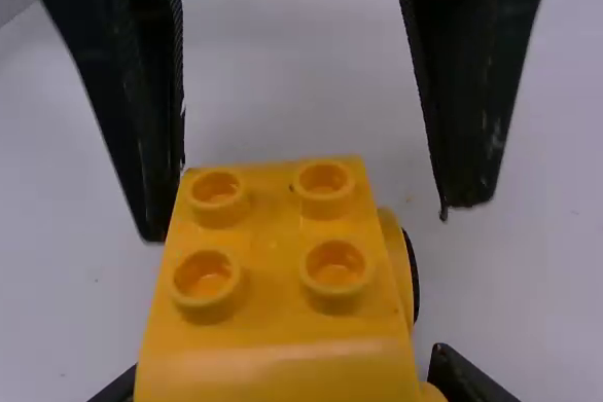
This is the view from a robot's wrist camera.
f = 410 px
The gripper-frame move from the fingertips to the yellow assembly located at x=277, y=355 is 4 mm to the left, 30 mm up and 26 mm back.
